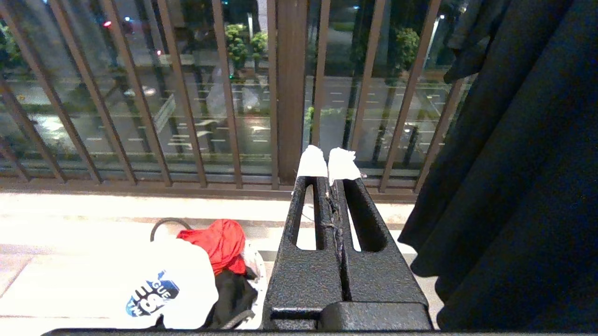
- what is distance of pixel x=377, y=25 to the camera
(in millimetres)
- About 738 mm from the camera.
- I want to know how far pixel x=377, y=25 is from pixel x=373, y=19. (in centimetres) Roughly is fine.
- Around 2 cm.
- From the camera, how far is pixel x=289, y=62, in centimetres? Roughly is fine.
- 80 cm or so.
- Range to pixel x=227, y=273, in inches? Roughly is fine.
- I'd estimate 31 in.
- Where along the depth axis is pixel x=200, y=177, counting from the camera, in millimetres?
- About 1094 mm from the camera.
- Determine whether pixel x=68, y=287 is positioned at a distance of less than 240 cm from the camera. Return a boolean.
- true
